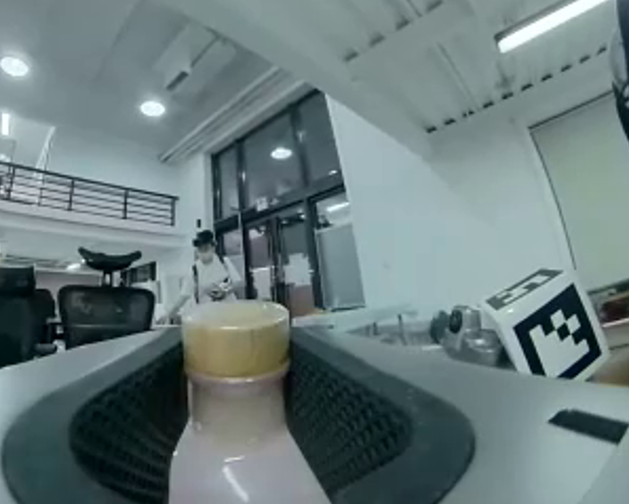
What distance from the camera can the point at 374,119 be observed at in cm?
283.1

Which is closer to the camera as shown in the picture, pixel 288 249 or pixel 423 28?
pixel 423 28

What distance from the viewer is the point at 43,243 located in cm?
503.4

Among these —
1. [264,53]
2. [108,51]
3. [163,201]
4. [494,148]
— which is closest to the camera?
[264,53]

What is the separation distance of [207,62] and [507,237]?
5514 millimetres

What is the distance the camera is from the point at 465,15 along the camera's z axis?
175.2 cm

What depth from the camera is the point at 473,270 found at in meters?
3.697

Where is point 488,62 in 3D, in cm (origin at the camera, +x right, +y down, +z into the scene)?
(168.1, -160.8, 253.3)

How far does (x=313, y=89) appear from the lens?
17.653 ft

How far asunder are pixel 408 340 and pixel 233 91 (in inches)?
209.24

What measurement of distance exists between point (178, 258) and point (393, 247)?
4.949 meters

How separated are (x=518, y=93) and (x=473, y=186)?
1192mm

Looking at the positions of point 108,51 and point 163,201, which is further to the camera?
point 163,201

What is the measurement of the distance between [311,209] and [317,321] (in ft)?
9.111

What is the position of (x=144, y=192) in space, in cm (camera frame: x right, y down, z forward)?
(-389.4, -127.8, 656.6)

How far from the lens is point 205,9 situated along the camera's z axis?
1276mm

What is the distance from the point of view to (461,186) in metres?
3.755

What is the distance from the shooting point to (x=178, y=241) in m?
6.864

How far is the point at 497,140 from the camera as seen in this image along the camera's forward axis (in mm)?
3474

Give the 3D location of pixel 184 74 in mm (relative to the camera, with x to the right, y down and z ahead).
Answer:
(-2096, -2965, 4469)

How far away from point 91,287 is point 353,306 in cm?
393.4

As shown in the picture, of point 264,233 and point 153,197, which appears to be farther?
point 153,197

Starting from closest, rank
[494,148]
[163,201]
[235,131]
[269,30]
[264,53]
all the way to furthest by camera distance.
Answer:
[269,30] < [264,53] < [494,148] < [235,131] < [163,201]
